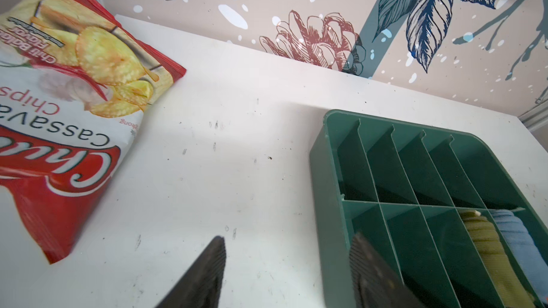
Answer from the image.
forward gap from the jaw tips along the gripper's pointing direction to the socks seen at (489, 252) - 8.7 centimeters
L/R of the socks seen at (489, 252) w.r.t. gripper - right
